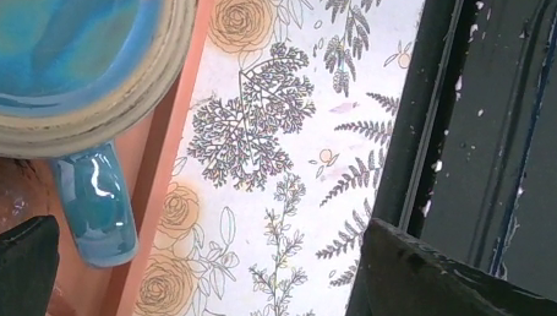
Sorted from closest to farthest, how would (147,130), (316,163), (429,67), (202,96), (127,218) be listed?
(127,218) < (147,130) < (202,96) < (316,163) < (429,67)

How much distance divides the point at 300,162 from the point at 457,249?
0.119m

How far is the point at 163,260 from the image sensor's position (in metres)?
0.267

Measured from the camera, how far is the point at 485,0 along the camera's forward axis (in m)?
0.333

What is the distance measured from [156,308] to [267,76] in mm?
135

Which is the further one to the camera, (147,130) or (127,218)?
(147,130)

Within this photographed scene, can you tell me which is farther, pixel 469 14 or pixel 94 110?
pixel 469 14

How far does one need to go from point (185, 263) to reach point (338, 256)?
0.090 m

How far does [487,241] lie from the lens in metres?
0.345

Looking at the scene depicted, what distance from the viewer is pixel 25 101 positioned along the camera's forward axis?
12.0 cm

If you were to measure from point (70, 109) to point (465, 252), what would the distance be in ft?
0.921

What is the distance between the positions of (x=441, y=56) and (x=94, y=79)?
24.9 centimetres

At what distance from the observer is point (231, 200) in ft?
0.918

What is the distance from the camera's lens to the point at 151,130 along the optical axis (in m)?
0.242

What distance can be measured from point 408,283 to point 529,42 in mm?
282

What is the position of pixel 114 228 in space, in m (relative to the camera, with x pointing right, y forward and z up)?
(-0.048, 0.150, -0.021)

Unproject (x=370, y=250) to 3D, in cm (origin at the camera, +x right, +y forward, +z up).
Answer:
(2.4, 14.3, -2.5)

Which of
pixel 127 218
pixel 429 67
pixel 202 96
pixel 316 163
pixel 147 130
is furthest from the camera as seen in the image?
pixel 429 67

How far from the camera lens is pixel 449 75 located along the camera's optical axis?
32.9cm

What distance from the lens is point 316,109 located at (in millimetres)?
295

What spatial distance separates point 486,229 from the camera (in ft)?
1.127

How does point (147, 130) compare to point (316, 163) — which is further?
point (316, 163)

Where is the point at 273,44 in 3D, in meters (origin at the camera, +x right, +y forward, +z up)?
(-0.004, 0.283, 0.060)
